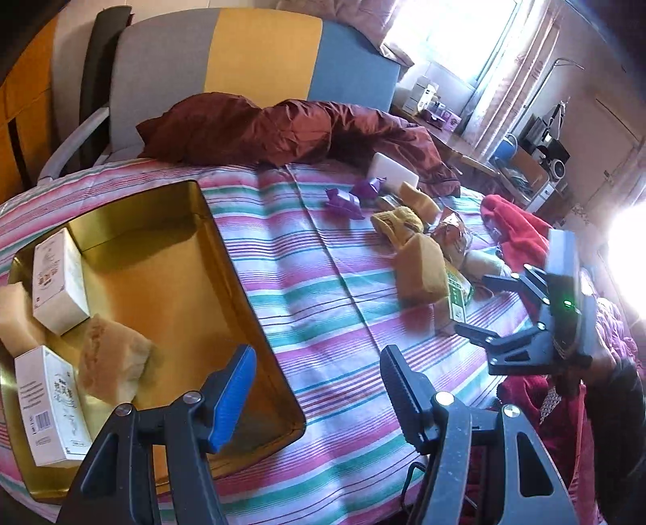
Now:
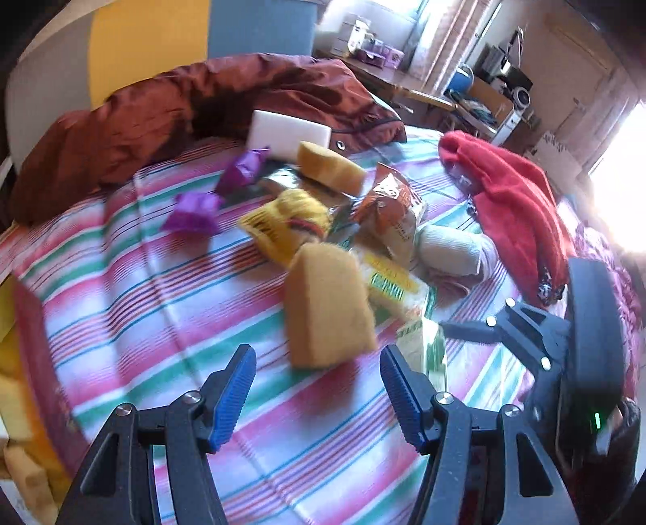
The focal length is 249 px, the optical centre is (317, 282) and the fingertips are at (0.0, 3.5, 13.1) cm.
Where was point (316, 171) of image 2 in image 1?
[413, 202]
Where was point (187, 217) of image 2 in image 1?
[344, 202]
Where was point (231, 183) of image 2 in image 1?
[363, 193]
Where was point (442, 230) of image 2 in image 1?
[480, 253]
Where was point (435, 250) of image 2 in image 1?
[475, 264]
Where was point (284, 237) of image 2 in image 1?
[401, 230]
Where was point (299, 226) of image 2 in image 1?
[410, 226]
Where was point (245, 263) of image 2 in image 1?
[371, 241]
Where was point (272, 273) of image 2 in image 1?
[386, 251]
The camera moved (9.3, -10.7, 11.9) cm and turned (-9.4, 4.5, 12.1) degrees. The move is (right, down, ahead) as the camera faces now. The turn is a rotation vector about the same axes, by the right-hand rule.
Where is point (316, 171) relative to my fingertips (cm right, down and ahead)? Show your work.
Match in image 1: (413, 202)
Lens distortion: too large to triangulate
Depth ≈ 23.5 cm
Right of the camera ≈ -0.1 cm
Down from the camera ≈ -11.3 cm
From the fingertips = (right, down, depth) − fingertips = (-0.1, -11.3, 23.5) − (0.0, 3.5, 13.1) = (-0.1, -14.8, 10.4) cm
Between the fingers? no
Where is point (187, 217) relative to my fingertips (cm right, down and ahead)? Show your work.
Match in image 1: (344, 202)
Lens distortion: too large to triangulate
Depth ≈ 18.2 cm
Right of the camera ≈ -10.8 cm
Down from the camera ≈ -5.4 cm
From the fingertips = (right, down, depth) − fingertips = (-10.8, -5.4, 18.2) − (0.0, 3.5, 13.1) = (-10.8, -8.9, 5.1) cm
Between the fingers? no
